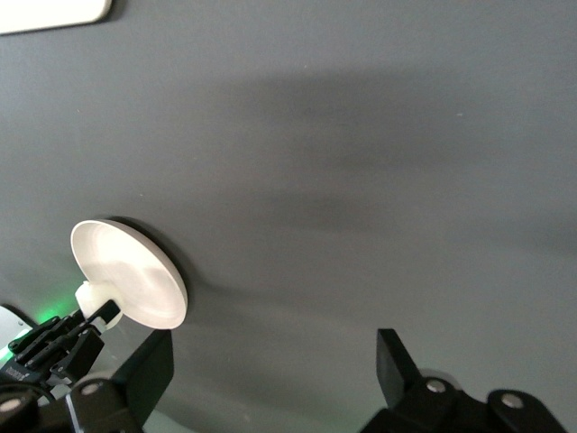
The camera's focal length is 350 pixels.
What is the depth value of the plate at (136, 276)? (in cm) 52 centimetres
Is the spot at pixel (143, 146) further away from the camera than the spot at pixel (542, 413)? Yes
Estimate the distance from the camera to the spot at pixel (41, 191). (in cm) 50 centimetres
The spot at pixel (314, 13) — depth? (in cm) 24 centimetres
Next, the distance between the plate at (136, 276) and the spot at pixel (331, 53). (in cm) 43 centimetres
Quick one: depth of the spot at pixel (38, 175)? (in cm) 48 centimetres
